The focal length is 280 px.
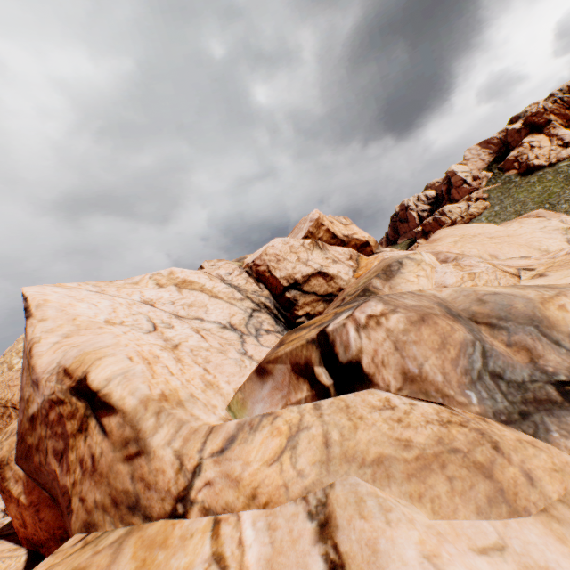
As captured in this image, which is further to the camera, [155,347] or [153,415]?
[155,347]

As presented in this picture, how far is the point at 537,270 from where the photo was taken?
14148mm

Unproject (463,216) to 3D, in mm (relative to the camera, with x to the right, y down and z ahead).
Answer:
(39278, -14986, 62688)

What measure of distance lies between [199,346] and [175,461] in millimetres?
7131

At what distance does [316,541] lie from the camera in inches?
176

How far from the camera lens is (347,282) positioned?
1908 centimetres

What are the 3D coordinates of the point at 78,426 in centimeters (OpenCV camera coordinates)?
(-541, 371, 748)

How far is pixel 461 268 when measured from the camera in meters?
14.1

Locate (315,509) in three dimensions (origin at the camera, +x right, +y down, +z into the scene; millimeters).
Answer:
(542, 3967, 5027)

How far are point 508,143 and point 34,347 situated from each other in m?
96.3

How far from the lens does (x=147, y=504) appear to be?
614cm

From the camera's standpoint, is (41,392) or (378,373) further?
(41,392)

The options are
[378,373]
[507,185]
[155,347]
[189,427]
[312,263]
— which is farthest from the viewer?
[507,185]

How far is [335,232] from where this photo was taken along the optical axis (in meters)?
24.8

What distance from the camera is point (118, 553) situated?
5.42 meters

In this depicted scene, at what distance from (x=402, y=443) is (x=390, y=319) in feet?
9.56

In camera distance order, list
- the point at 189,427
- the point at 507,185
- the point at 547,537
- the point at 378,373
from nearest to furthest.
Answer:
the point at 547,537 < the point at 189,427 < the point at 378,373 < the point at 507,185

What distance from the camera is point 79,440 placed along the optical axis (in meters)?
7.38

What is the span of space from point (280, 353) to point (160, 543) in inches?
189

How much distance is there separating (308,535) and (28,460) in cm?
928

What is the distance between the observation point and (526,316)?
8.31 meters

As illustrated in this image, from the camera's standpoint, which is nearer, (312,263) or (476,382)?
(476,382)

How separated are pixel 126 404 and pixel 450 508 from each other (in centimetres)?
724
